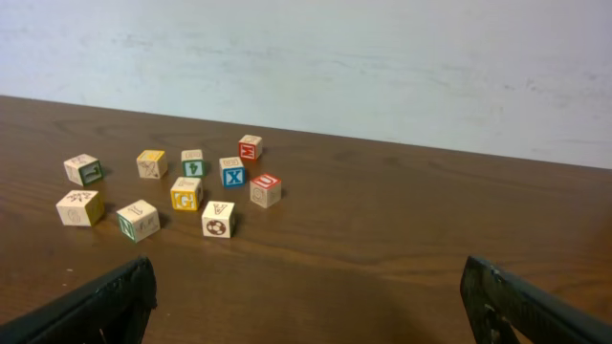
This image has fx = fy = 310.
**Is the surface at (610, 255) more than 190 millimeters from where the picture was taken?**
yes

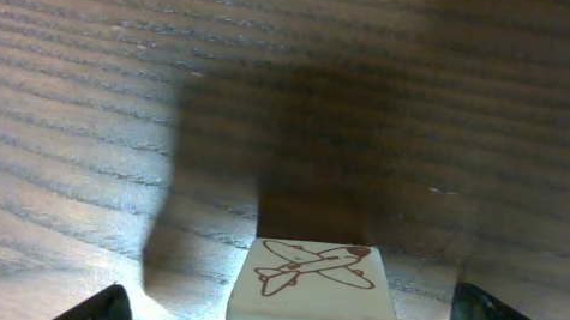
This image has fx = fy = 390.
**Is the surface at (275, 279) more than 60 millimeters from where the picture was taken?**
yes

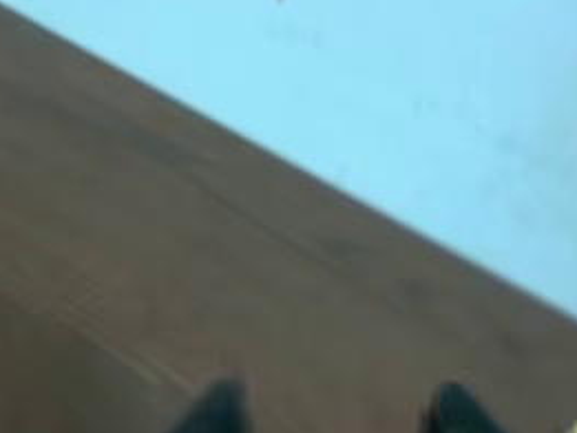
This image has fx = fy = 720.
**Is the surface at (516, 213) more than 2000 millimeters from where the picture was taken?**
no

